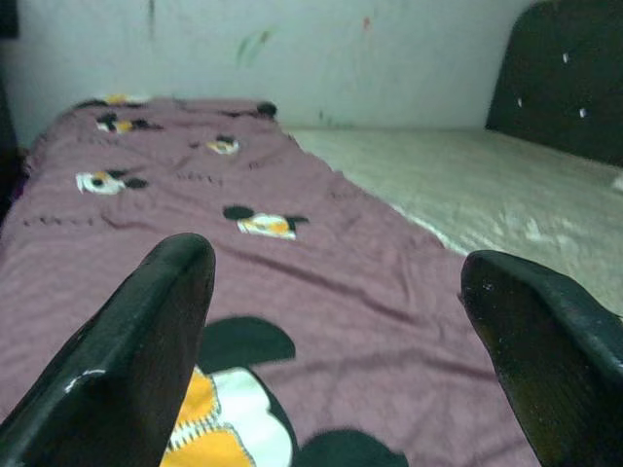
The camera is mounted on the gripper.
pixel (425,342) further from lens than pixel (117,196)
No

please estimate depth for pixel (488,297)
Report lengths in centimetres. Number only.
9.2

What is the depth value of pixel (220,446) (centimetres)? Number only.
29.2

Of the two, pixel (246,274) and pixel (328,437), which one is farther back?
pixel (246,274)

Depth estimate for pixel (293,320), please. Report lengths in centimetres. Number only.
44.2

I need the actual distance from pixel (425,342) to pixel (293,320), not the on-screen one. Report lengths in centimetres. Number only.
14.4

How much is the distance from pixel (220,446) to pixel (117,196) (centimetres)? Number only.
55.6

